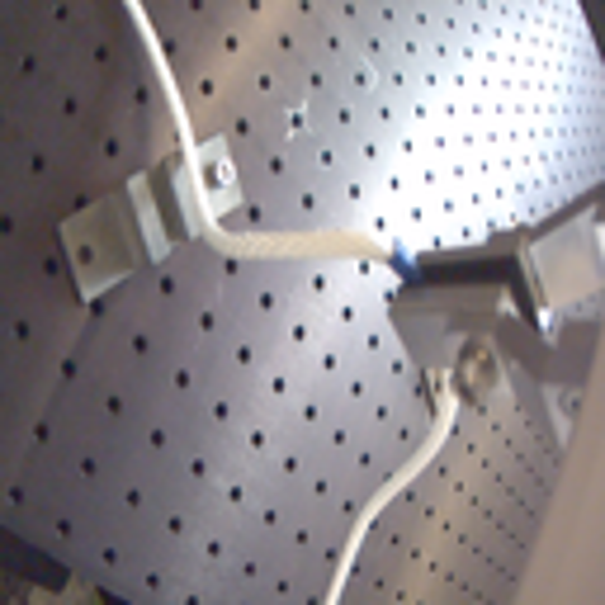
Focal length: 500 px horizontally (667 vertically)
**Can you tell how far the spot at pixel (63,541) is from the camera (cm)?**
The camera is 19.7 cm from the spot at pixel (63,541).

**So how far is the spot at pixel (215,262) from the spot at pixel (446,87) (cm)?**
Around 20.9 cm, point to point.

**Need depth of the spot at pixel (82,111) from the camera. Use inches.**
Somewhere near 7.9 in.

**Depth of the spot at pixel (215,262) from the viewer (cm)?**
It's roughly 24.2 cm from the lens.

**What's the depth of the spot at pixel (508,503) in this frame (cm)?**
Looks like 40.1 cm.

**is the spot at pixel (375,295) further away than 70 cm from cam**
no

